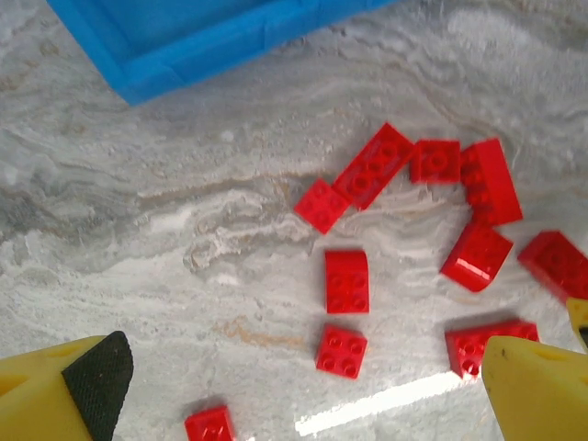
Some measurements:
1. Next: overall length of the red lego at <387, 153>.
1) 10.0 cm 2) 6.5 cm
2) 6.5 cm
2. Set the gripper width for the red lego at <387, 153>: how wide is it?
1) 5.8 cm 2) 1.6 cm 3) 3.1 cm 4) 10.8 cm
3) 3.1 cm
